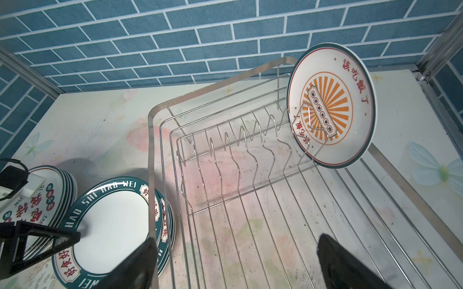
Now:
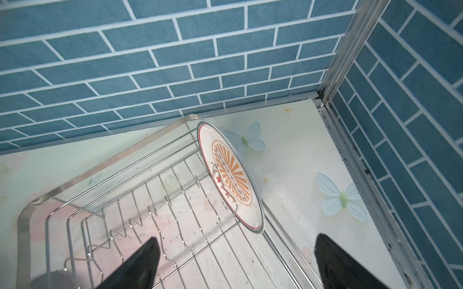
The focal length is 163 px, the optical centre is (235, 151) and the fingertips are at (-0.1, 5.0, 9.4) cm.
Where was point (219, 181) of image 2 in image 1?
[298, 128]
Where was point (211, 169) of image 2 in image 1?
[292, 116]
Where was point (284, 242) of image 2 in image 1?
[365, 196]
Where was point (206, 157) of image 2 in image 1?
[291, 101]
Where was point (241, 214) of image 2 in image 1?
[322, 156]
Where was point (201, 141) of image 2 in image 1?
[293, 81]
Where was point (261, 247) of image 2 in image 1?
[338, 193]
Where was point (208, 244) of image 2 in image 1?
[284, 177]
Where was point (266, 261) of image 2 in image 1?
[343, 206]
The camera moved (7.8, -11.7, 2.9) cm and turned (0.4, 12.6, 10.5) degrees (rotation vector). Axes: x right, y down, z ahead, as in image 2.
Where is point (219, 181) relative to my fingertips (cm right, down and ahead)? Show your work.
In image 1: (298, 128)
Lens distortion: small
Corrected for the turn = (298, 128) rotated by (-0.4, -12.6, -10.5) degrees = (255, 123)
Shift in y = 123 - 181 = -58 px
Pixels from centre = 123 - 151 = -28 px
Depth = (focal length * move down - pixels from centre * move ahead) / shift = (163 * (-11.7) - (-28) * 2.9) / (-58) = (-1907.1 - (-81.2)) / (-58) = -1825.9 / (-58) = 31.5 cm
Right of the camera ~ -3.1 cm
Down from the camera ~ 5.6 cm
From the fingertips = (right, down, depth) - fingertips = (-3.1, 5.6, 31.5) - (-0.1, 5.0, 9.4) = (-3.0, 0.6, 22.1) cm
Between the fingers? no
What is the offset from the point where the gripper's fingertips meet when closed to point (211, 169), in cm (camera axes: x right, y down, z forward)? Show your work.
In image 1: (292, 116)
Lens distortion: small
Corrected for the turn = (292, 116) rotated by (-0.4, -12.6, -10.5) degrees = (247, 113)
Shift in y = 113 - 169 = -56 px
Pixels from centre = 113 - 151 = -38 px
Depth = (focal length * move down - pixels from centre * move ahead) / shift = (163 * (-11.7) - (-38) * 2.9) / (-56) = (-1907.1 - (-110.2)) / (-56) = -1796.9 / (-56) = 32.1 cm
Right of the camera = (x - centre x) * depth / focal length = (211 - 235) * 32.1 / 163 = -4.7 cm
Down from the camera = (y - centre y) * depth / focal length = (169 - 151) * 32.1 / 163 = 3.5 cm
From the fingertips = (right, down, depth) - fingertips = (-4.7, 3.5, 32.1) - (-0.1, 5.0, 9.4) = (-4.6, -1.5, 22.7) cm
Between the fingers? no
